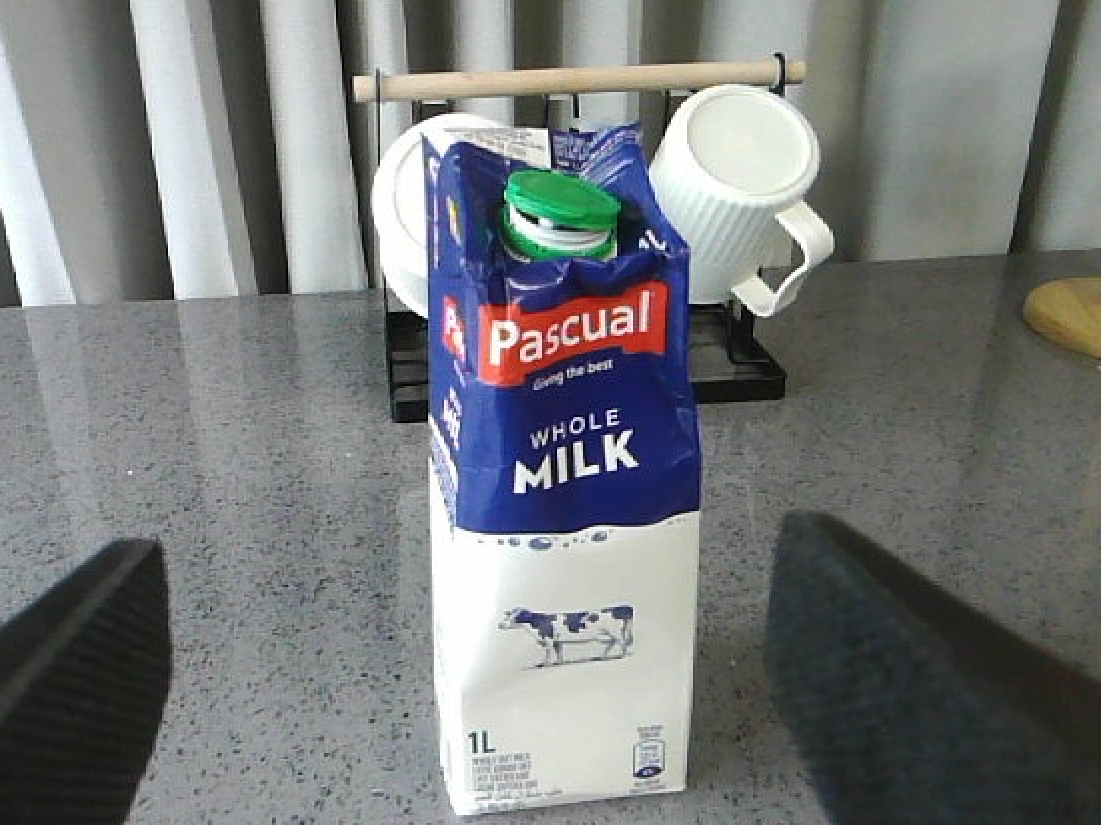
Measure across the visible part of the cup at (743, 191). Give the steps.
True size ~ 12.0 cm
Edges: (709, 88), (783, 308)
Size in the image = sqrt((783 - 709)**2 + (308 - 88)**2) = 232 px
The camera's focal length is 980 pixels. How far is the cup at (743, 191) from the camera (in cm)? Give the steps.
Distance = focal length * true size / size in the image = 980 * 12.0 / 232 = 50.7 cm
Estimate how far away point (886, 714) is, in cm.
9.0
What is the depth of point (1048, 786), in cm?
6.6
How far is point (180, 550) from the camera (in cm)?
43.7
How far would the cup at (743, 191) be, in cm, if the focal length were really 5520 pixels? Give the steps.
Distance = focal length * true size / size in the image = 5520 * 12.0 / 232 = 285.5 cm
